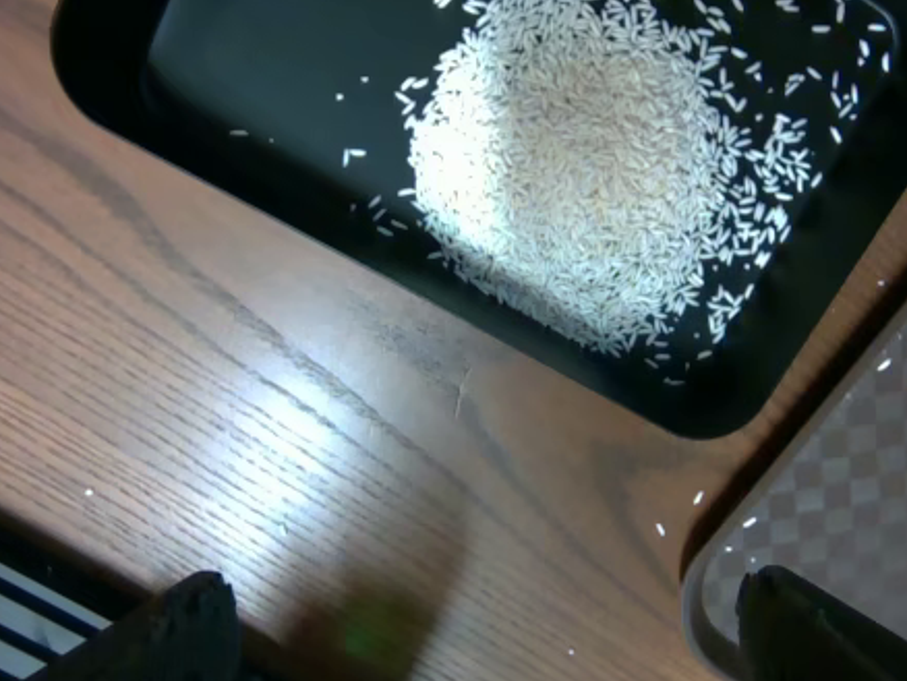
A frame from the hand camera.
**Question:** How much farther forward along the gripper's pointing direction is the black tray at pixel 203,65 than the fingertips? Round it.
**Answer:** 0.20 m

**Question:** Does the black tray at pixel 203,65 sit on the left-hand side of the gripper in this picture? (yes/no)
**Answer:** yes

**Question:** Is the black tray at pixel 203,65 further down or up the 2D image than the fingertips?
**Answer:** up

